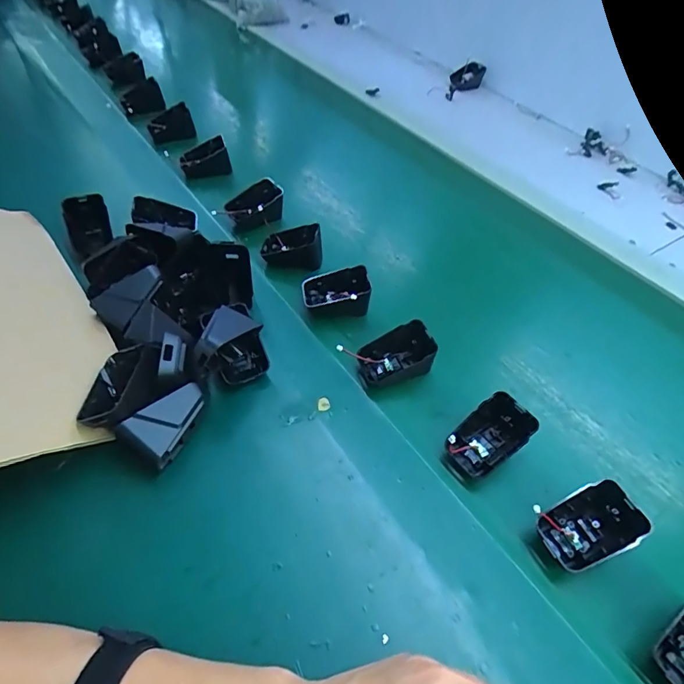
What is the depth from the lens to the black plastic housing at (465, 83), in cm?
92.1
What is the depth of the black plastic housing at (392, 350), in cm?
42.3
